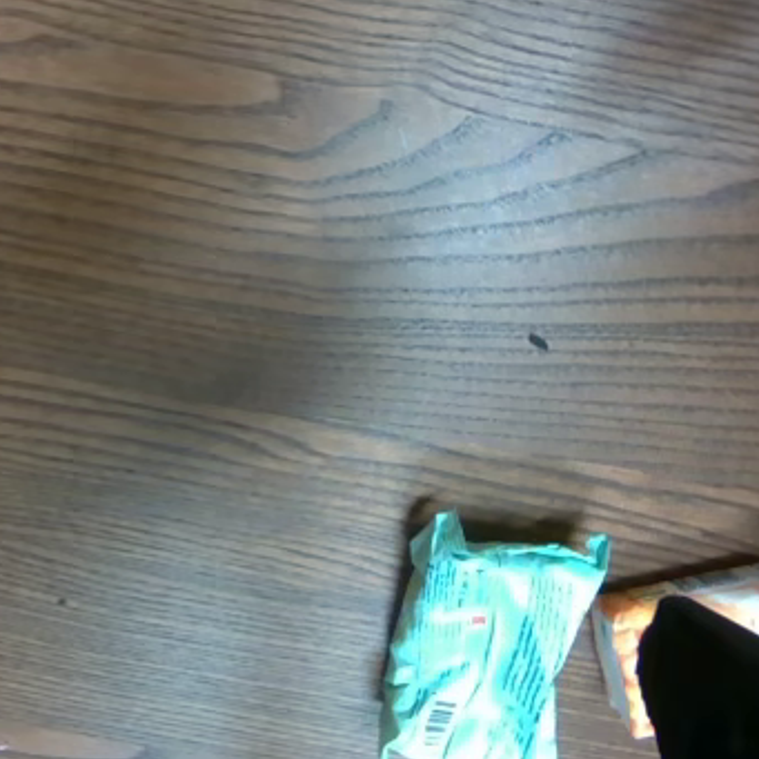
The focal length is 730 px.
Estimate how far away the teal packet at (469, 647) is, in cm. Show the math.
Actual size ≈ 6.4 cm
Edge pixels: (394, 635), (561, 663)
Size in the image = sqrt((561 - 394)^2 + (663 - 635)^2) = 169 px
Depth = focal length * actual size / size in the image = 730 * 6.4 / 169 = 27.6 cm
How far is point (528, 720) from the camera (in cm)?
28.3
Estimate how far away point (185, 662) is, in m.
0.309
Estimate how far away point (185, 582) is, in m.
0.299
